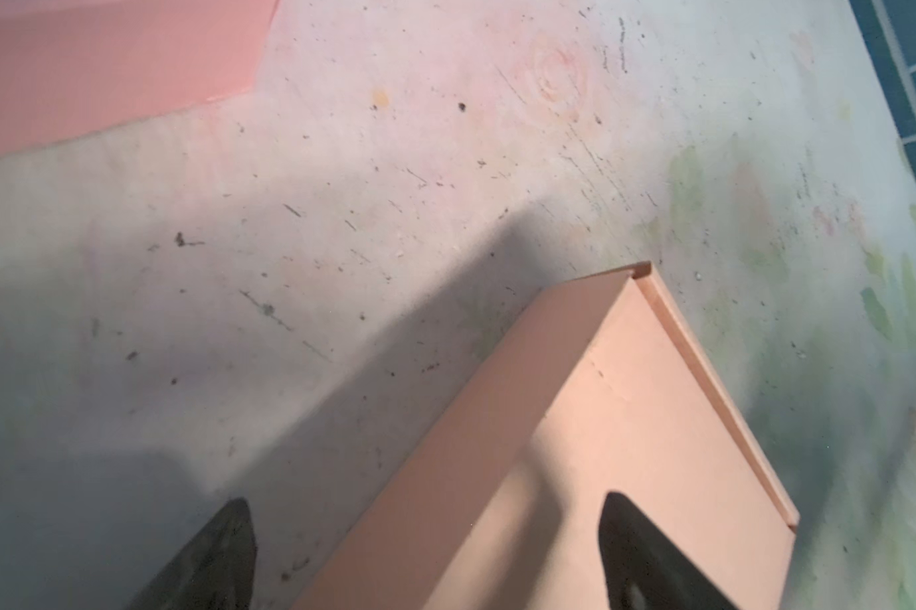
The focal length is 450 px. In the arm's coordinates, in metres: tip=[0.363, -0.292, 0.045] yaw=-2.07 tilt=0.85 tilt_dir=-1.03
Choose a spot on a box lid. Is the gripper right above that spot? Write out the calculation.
Box lid: pixel (597, 463)
Spot straight below the gripper: (357, 484)
Gap right in the picture ~ 0.045 m
Gap up in the picture ~ 0.007 m
Picture right, in the arm's axes = (cos(yaw), sin(yaw)) = (cos(-2.07), sin(-2.07)) = (-0.479, -0.878)
Picture up, in the arm's axes = (-sin(yaw), cos(yaw)) = (0.878, -0.479)
Move = gap right * picture right + gap up * picture up = 0.045 * (-0.479, -0.878) + 0.007 * (0.878, -0.479) = (-0.015, -0.043) m
New position = tip + move = (0.363, -0.292) + (-0.015, -0.043) = (0.348, -0.335) m
Distance to move = sqrt((-0.015)**2 + (-0.043)**2) = 0.046 m
Lined up (within 0.02 m)? 0.046 >= 0.02, so no
